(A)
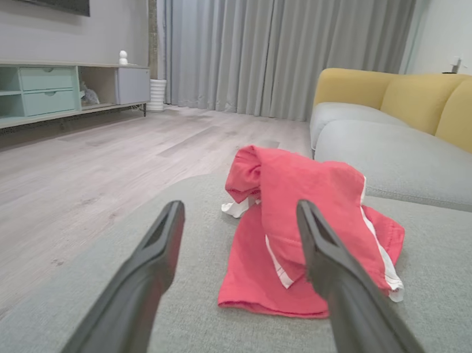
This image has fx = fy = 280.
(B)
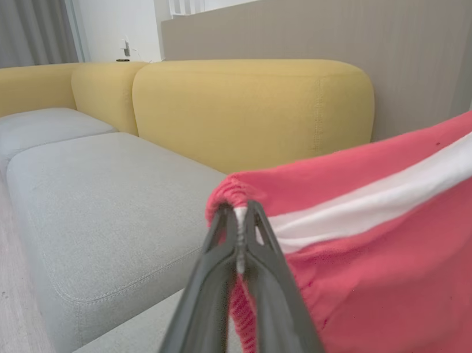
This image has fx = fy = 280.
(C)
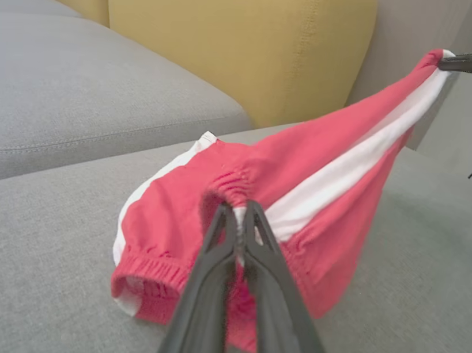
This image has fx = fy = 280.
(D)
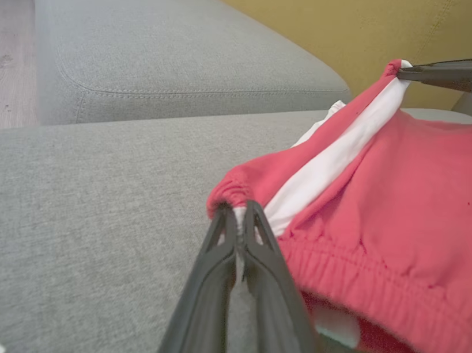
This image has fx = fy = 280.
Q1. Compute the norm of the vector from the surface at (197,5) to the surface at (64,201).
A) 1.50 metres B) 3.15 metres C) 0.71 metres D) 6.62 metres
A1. C)

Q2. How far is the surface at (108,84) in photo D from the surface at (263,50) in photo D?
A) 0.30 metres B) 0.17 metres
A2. A)

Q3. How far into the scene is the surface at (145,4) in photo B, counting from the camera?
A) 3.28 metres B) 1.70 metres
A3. B)

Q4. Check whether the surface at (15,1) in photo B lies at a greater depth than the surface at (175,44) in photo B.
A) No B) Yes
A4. B)

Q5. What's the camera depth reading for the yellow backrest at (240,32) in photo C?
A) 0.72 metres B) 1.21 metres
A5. A)

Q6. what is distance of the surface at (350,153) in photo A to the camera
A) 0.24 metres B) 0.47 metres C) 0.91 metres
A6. C)

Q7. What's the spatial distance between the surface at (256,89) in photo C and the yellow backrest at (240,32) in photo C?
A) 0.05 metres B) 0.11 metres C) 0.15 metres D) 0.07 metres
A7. C)

